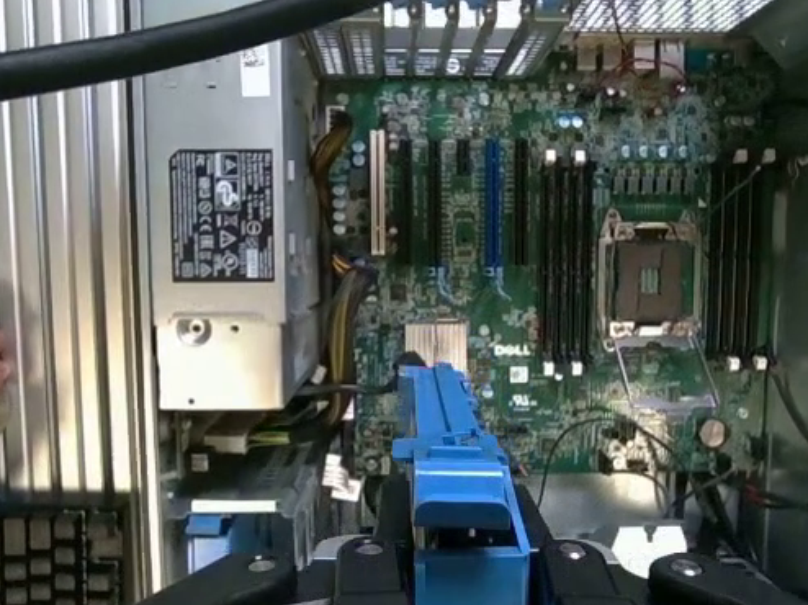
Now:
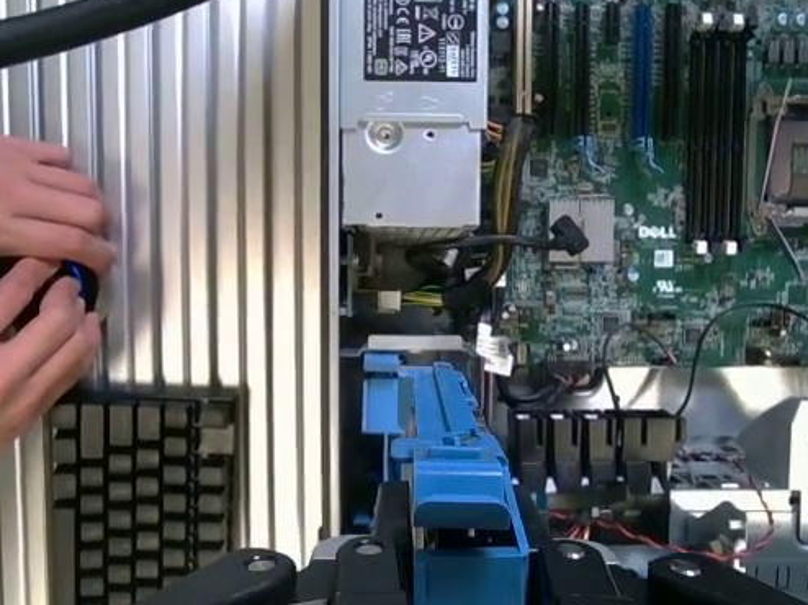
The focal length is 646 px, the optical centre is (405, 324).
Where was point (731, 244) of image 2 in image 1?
[577, 365]
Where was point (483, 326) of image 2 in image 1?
[331, 456]
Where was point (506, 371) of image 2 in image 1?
[353, 497]
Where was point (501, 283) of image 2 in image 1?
[347, 416]
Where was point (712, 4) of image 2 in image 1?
[561, 136]
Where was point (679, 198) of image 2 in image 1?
[533, 318]
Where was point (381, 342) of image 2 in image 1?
[204, 506]
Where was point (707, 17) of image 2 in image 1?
[550, 154]
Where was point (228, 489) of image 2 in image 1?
[118, 590]
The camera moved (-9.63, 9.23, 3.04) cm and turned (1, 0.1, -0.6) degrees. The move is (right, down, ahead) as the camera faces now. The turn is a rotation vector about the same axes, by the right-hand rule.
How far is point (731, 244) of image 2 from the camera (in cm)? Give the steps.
Match in image 1: (577, 365)
Lens distortion: small
Without the rotation = (577, 365) rotated by (-1, -0.1, 0.6) degrees = (576, 378)
Shift in x = 576 − 731 = -155 px
Pixels from centre = 576 − 405 = 171 px
Depth = (focal length × move right − pixels from centre × move ahead) / shift = (646 × (-9.63) − 171 × 3.04) / (-155) = (-6220.98 − 519.84) / (-155) = -6740.82 / (-155) = 43.5 cm
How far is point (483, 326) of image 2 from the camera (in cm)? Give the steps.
Match in image 1: (331, 456)
Lens distortion: small
Without the rotation = (331, 456) rotated by (-1, -0.1, 0.6) degrees = (328, 467)
Shift in x = 328 − 483 = -155 px
Pixels from centre = 328 − 405 = -77 px
Depth = (focal length × move right − pixels from centre × move ahead) / shift = (646 × (-9.63) − (-77) × 3.04) / (-155) = (-6220.98 − (-234.08)) / (-155) = -5986.9 / (-155) = 38.6 cm
